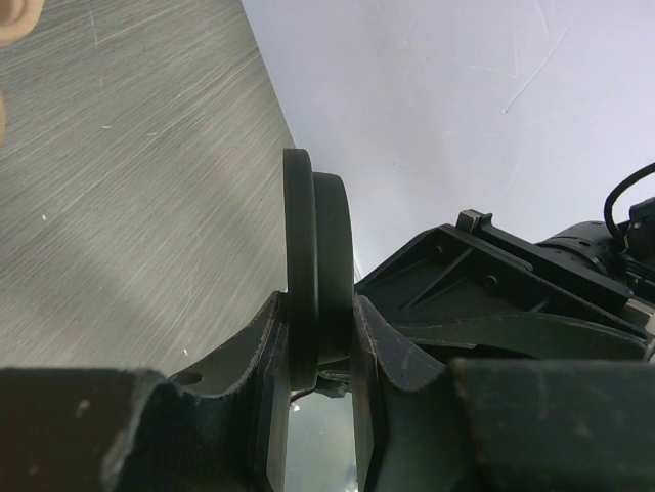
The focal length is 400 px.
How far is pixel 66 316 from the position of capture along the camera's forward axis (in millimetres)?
313

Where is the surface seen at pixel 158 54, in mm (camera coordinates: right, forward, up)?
(-168, 393, 191)

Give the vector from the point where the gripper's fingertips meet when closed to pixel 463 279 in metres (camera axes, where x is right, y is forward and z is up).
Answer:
(0.066, 0.038, 0.004)

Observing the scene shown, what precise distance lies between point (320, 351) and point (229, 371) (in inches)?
2.26

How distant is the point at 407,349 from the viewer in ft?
0.294

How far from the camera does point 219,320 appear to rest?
0.476 meters

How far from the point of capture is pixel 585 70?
0.486 m

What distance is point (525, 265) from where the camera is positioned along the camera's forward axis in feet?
0.586

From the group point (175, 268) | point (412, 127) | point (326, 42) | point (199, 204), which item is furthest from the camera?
point (412, 127)

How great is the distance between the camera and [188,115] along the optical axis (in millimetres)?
431

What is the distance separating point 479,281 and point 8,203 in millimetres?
312

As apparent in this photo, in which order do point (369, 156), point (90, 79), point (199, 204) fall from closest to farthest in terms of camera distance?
point (90, 79) → point (199, 204) → point (369, 156)

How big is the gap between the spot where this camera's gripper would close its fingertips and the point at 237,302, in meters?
0.377

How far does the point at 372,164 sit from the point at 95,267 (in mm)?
459

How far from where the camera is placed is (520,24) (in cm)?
47.4

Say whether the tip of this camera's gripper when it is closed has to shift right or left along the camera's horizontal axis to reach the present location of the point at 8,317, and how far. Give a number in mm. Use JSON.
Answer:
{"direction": "left", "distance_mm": 220}

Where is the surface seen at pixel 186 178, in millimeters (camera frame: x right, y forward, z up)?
(-152, 429, 74)

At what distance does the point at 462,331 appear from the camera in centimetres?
16.0

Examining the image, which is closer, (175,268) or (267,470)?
(267,470)

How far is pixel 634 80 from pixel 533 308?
1.565 ft

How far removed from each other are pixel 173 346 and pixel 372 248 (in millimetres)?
480

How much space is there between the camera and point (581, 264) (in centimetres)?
19.8

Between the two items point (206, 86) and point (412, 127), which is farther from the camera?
point (412, 127)

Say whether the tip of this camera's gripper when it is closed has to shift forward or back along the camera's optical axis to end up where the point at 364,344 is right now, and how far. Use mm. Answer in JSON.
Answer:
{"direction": "back", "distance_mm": 58}

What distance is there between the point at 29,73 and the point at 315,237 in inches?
11.86

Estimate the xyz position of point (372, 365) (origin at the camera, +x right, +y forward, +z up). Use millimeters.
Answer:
(9, 80, -23)

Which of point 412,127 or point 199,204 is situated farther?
point 412,127
